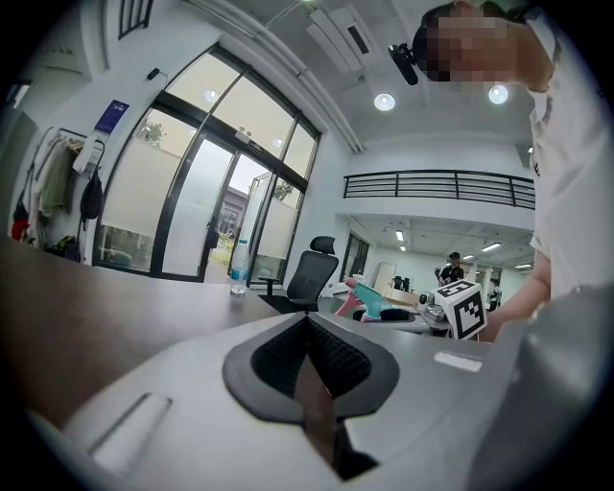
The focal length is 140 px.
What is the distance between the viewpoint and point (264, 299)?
1.250m

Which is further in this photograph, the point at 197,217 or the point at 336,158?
the point at 336,158

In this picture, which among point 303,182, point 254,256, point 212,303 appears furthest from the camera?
point 303,182

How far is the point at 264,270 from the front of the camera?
9.989 ft

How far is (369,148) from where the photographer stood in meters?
4.012

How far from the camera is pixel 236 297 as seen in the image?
48.6 centimetres

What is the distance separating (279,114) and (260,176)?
5.038 ft

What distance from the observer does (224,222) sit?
98.53 inches

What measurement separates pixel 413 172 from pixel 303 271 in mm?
3804

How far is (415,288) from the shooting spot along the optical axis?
216.21 inches

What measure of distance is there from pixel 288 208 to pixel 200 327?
3153 millimetres

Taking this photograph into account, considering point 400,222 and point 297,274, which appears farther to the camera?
point 400,222

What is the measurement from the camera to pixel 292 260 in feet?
11.061

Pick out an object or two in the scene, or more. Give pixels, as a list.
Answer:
- bottle [370,299]

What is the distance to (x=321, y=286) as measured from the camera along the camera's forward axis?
1.280 metres

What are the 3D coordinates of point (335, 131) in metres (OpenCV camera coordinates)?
(0.825, -3.247, 3.578)

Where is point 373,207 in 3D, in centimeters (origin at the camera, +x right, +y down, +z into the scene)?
(173.0, -92.6, 351.6)

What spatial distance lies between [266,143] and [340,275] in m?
4.940
